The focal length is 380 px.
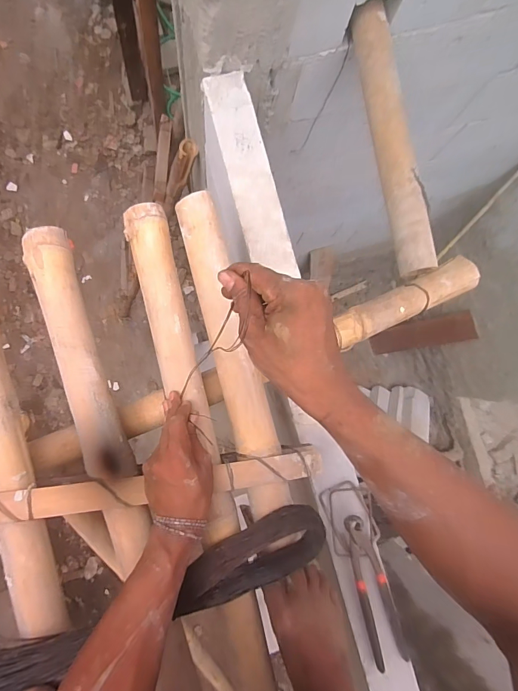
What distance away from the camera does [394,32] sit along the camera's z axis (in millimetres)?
689

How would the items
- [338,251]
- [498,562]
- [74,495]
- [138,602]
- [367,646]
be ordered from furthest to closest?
[338,251] > [367,646] > [74,495] > [138,602] > [498,562]

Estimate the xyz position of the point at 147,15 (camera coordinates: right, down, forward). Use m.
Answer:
(-0.358, -1.051, 1.184)

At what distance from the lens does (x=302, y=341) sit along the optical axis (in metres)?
0.300

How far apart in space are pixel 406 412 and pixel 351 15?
8.021 ft

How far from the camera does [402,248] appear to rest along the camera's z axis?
0.616 metres

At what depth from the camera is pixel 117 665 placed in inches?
12.90

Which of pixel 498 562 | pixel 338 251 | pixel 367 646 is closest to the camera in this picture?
pixel 498 562

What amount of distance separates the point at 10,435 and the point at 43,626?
0.234m

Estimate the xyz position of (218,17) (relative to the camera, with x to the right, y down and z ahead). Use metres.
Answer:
(-0.060, -0.477, 0.548)

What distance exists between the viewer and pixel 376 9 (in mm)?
639

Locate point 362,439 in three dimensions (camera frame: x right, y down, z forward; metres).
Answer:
(0.078, 0.072, 0.302)

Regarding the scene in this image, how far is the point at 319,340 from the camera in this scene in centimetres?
30.5

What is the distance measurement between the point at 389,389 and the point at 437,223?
46.27 inches

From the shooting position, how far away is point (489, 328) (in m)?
2.096

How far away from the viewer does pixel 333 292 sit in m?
2.759

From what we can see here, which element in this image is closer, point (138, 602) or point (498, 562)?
point (498, 562)

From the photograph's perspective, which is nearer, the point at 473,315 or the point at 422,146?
the point at 422,146

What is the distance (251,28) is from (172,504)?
2.272 feet

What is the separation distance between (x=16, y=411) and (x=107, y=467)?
0.143 metres

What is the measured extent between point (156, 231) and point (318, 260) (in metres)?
1.697

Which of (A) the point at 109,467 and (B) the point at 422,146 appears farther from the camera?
(B) the point at 422,146

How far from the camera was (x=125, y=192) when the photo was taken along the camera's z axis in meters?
2.547
